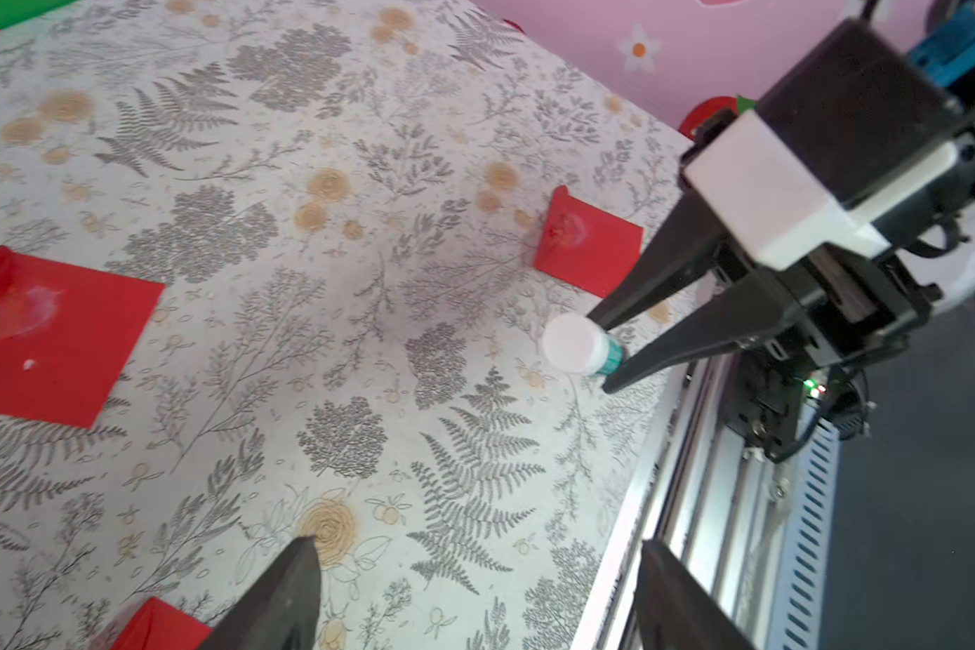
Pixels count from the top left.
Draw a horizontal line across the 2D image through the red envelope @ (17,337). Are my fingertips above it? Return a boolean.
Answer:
false
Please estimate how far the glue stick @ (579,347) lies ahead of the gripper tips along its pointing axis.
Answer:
3.5 in
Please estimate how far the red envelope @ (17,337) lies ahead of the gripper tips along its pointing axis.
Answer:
8.4 in
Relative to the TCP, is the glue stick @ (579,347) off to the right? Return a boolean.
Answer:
true
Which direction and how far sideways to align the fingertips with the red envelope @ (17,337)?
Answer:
12.8 in to the left
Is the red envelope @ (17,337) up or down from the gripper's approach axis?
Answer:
down
